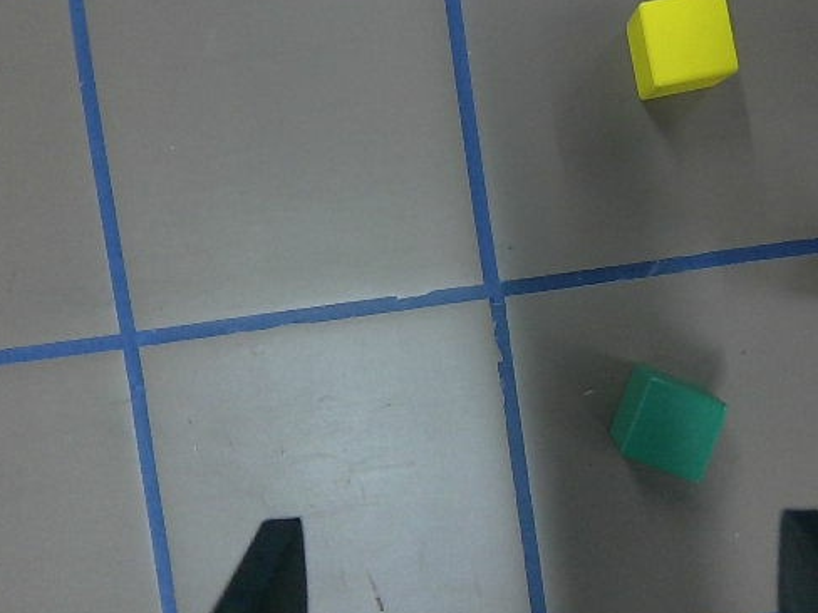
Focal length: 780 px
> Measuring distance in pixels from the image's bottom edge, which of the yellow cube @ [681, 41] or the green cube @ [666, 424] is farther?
the yellow cube
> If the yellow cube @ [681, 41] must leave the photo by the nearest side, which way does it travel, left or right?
right
